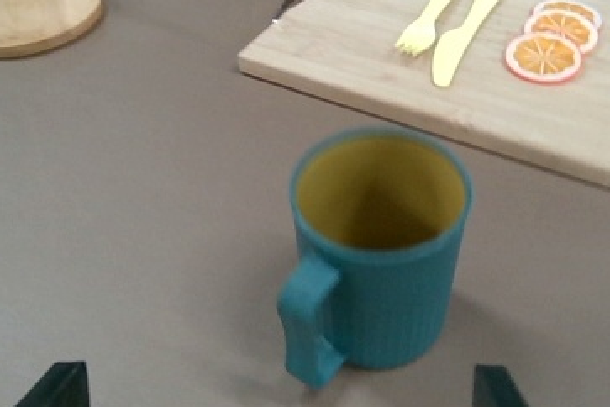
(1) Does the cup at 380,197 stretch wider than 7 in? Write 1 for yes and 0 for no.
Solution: 0
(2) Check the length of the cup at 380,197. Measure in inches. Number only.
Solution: 4.7
